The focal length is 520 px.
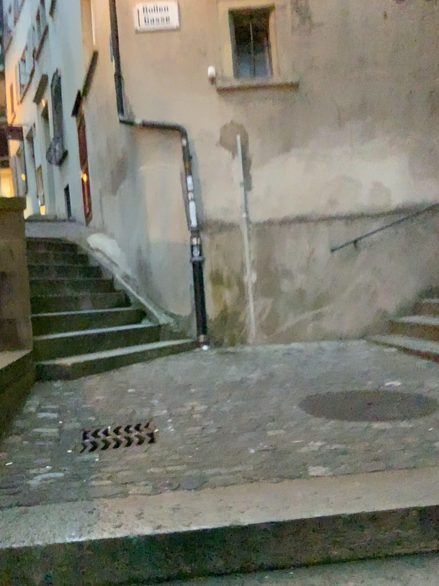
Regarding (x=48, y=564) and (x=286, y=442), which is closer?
(x=48, y=564)

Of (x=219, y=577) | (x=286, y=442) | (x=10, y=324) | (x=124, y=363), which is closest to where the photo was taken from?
(x=219, y=577)

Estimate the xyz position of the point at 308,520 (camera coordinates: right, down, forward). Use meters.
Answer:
(0.27, 0.68, 1.55)

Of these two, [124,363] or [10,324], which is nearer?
[10,324]

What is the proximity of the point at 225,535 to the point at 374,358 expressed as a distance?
8.61 ft

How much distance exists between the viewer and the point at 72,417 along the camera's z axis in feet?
9.64

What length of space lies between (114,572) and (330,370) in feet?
7.79

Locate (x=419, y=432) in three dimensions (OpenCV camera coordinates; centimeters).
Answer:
(83, 58, 217)

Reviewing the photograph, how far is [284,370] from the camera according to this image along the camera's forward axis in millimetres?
3728

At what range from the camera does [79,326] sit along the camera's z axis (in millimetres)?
4727

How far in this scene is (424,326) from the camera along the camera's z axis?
472 cm

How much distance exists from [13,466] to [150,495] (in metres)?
0.76

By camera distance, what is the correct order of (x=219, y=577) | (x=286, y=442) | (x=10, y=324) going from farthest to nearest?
1. (x=10, y=324)
2. (x=286, y=442)
3. (x=219, y=577)

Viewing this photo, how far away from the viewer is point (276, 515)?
1555 millimetres

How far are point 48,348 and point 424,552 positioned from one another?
335cm

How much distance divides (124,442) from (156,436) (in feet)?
0.49

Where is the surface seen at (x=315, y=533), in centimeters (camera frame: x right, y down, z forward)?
(29, 72, 156)

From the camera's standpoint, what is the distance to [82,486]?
1.86 m

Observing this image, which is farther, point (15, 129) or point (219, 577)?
point (15, 129)

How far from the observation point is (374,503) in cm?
158

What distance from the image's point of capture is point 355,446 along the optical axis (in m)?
2.06

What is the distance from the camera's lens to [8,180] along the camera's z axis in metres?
4.19

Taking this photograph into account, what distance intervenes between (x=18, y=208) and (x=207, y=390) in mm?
2161
